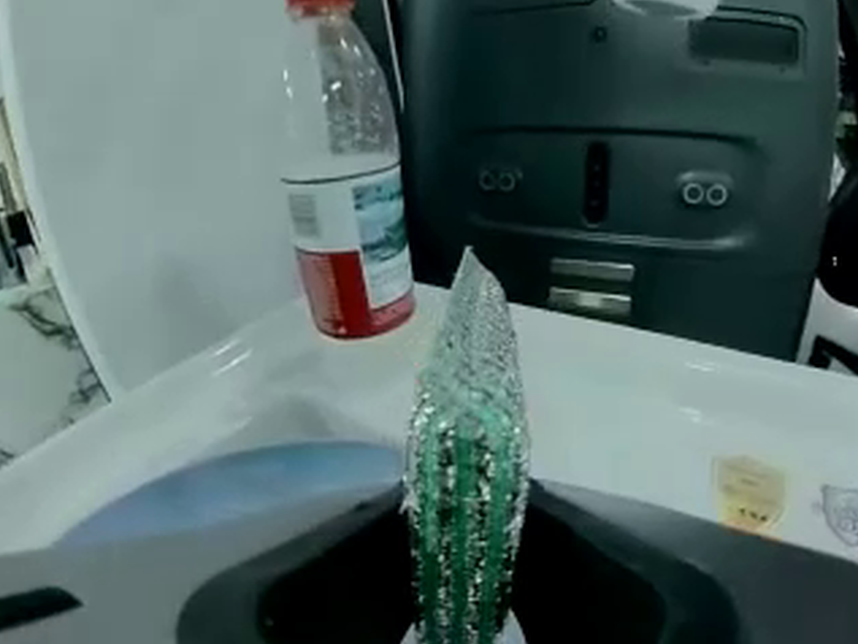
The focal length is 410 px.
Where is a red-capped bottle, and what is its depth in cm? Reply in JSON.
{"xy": [339, 163], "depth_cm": 18.6}
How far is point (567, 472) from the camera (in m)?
0.175
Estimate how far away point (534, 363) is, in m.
0.230
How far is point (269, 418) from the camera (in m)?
0.211
